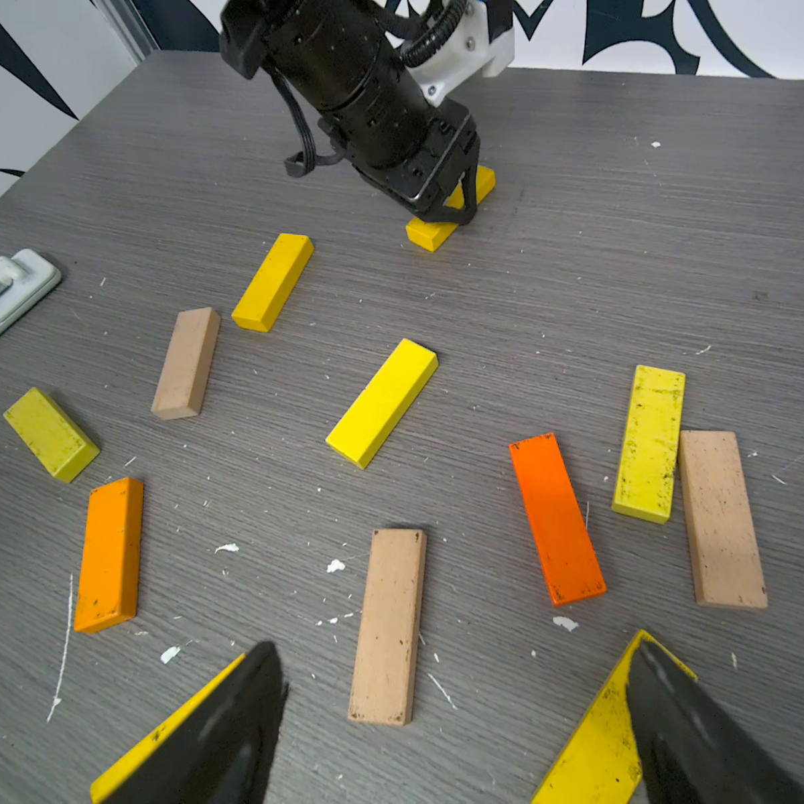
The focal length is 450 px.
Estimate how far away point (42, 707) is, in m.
0.27
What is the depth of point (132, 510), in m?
0.30
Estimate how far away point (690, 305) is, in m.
0.32
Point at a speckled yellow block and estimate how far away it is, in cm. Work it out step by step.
Pixel: (649, 450)
Edge pixels: (640, 518), (665, 370)
Size in pixels = √((665 − 640)² + (518 − 370)²) = 150 px
True size ≈ 8.9 cm
Depth = focal length × true size ÷ size in pixels = 450 × 8.9 ÷ 150 = 26.7 cm
